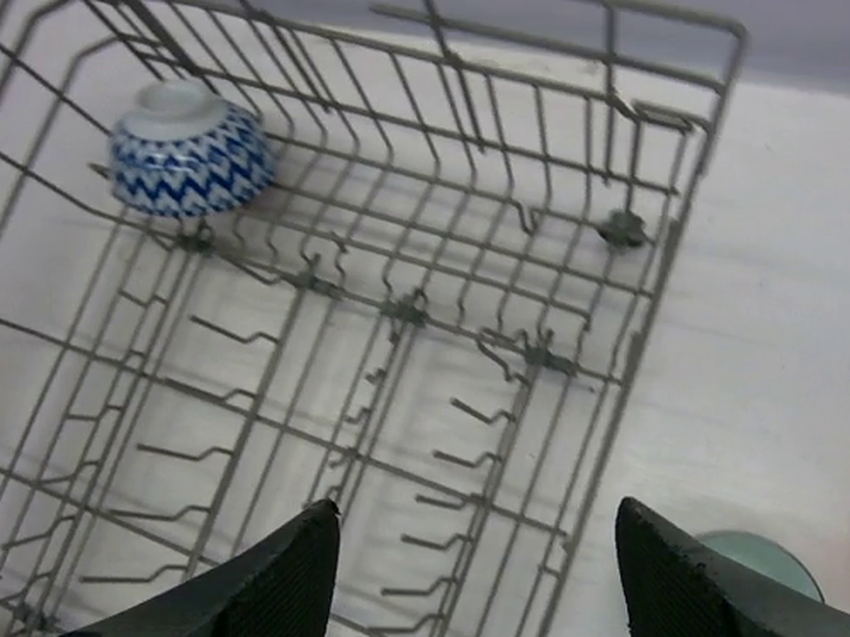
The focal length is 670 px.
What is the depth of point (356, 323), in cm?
50.9
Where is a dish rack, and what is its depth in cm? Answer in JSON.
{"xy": [405, 338], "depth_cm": 49.9}
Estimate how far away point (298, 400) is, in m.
0.509
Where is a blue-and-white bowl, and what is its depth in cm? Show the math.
Pixel: (192, 155)
Endpoints: (111, 149), (269, 149)
Apparent span = 269 - 111 = 158 px
Actual span ~ 10.3 cm
Distance from the camera = focal length * actual span / apparent span = 670 * 10.3 / 158 = 43.7 cm
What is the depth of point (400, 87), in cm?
53.8
